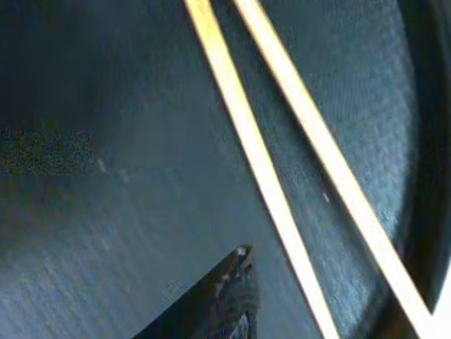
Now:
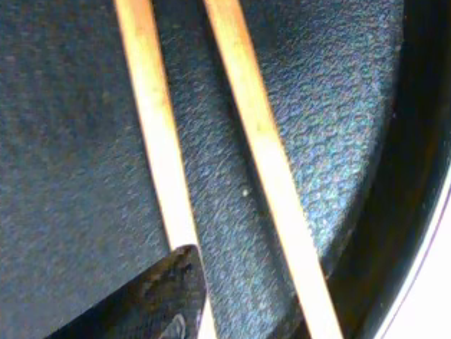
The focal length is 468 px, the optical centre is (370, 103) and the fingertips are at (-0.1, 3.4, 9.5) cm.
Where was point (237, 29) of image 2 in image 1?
[298, 85]
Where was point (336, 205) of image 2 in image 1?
[394, 195]
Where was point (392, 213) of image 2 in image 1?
[438, 195]
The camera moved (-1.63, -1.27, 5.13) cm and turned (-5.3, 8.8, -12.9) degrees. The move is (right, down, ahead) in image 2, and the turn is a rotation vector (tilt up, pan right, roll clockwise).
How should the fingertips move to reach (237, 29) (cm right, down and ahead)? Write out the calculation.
Match in image 1: (298, 85)
Lens distortion: small, but the point shifts too little to triangulate reliably
Depth ≈ 11.7 cm
Right of the camera = (x − centre x) × depth / focal length = (237 − 370) × 11.7 / 468 = -3.3 cm
Down from the camera = (y − centre y) × depth / focal length = (29 − 103) × 11.7 / 468 = -1.8 cm
Offset = (right, down, depth) − fingertips = (-3.3, -1.8, 11.7) − (-0.1, 3.4, 9.5) = (-3.2, -5.2, 2.2) cm
Between the fingers? no
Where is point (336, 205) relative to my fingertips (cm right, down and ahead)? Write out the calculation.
Match in image 1: (394, 195)
Lens distortion: small
With the camera's turn undone = (394, 195) rotated by (5.3, -8.8, 12.9) degrees = (306, 146)
Disparity in y = 146 − 205 = -59 px
Pixels from centre = 146 − 103 = 43 px
Depth = (focal length × move down − pixels from centre × move ahead) / disparity = (468 × (-1.27) − 43 × 5.13) / (-59) = (-594.36 − 220.59) / (-59) = -814.95 / (-59) = 13.8 cm
Right of the camera = (x − centre x) × depth / focal length = (336 − 370) × 13.8 / 468 = -1.0 cm
Down from the camera = (y − centre y) × depth / focal length = (205 − 103) × 13.8 / 468 = 3.0 cm
Offset = (right, down, depth) − fingertips = (-1.0, 3.0, 13.8) − (-0.1, 3.4, 9.5) = (-0.9, -0.4, 4.3) cm
Between the fingers? no
